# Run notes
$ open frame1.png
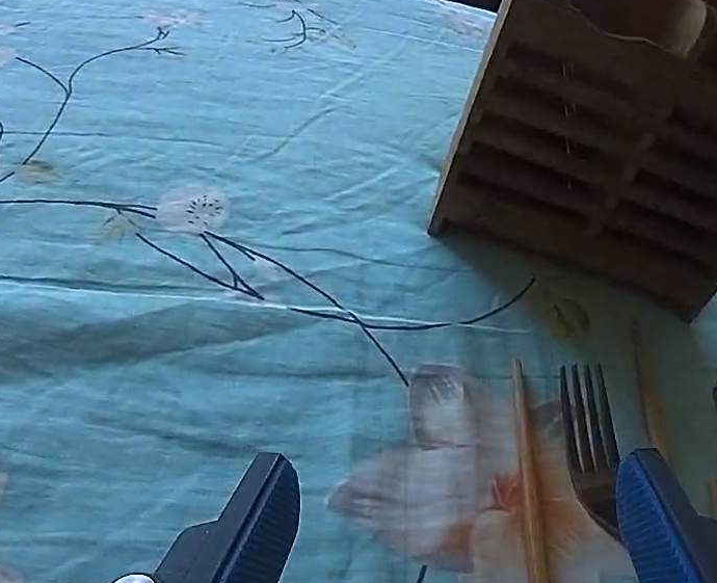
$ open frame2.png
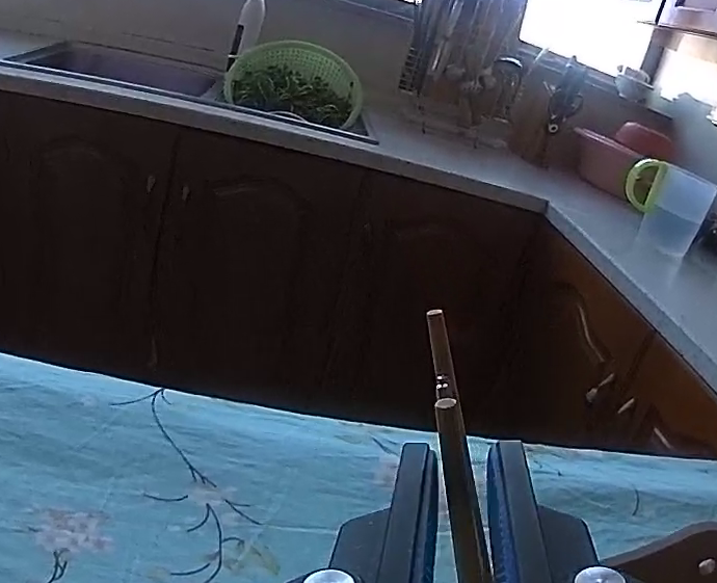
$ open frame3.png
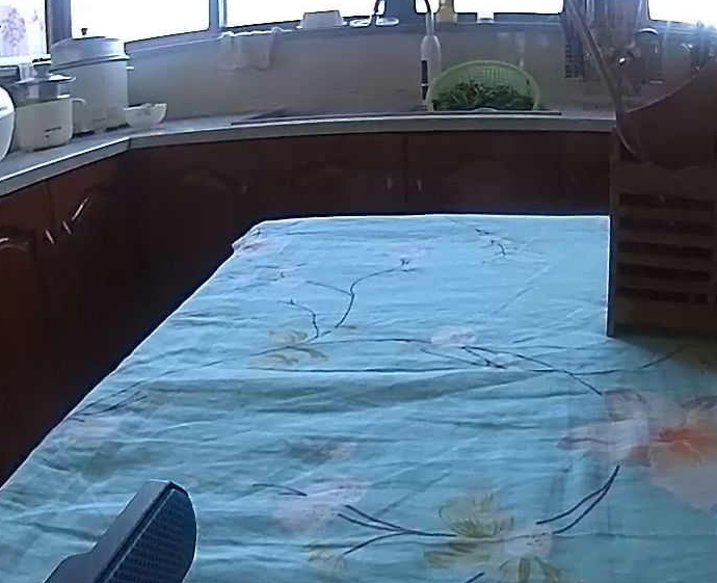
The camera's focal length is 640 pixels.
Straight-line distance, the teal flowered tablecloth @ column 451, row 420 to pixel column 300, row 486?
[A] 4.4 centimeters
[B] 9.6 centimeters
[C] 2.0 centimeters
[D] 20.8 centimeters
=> B
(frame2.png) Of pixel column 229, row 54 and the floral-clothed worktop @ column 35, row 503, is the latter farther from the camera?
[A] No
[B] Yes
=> A
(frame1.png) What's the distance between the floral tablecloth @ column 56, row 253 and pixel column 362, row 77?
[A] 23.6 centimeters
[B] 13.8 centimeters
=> A
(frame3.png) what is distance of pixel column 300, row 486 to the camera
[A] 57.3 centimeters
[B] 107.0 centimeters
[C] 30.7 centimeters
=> C
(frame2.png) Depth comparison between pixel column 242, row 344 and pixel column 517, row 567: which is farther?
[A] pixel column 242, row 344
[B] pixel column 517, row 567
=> A
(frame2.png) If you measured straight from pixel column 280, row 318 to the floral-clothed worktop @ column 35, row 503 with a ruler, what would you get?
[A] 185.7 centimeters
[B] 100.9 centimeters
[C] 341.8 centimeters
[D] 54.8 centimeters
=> B
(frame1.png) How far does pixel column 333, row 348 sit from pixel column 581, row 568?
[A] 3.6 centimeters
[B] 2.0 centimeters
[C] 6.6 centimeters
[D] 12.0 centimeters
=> D
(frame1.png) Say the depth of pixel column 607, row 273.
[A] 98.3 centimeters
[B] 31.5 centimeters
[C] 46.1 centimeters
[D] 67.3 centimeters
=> B
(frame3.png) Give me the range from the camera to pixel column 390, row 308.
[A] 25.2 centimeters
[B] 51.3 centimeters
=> B
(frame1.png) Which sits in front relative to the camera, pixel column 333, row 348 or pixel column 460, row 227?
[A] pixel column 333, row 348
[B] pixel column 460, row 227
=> A
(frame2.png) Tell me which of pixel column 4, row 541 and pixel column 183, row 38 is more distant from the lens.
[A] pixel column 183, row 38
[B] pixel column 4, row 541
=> A
